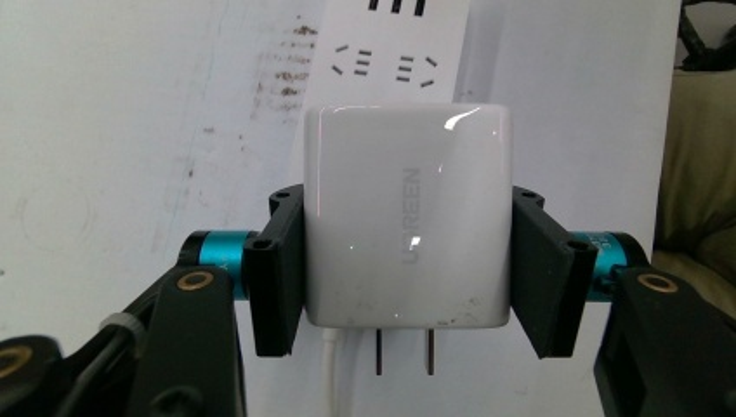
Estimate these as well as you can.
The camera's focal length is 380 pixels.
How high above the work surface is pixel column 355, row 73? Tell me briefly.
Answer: It's 1.1 inches up.
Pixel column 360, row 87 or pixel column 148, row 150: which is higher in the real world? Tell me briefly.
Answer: Pixel column 360, row 87 is higher.
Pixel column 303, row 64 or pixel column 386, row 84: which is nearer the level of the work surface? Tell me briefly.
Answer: It's pixel column 303, row 64.
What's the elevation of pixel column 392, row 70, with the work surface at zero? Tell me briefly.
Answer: It's 1.1 inches up.
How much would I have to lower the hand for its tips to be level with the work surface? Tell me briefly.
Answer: The tips are 4.9 inches up.
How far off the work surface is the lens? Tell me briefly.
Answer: The camera is at 9.3 inches.
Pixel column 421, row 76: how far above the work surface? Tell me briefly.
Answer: Its height is 1.1 inches.
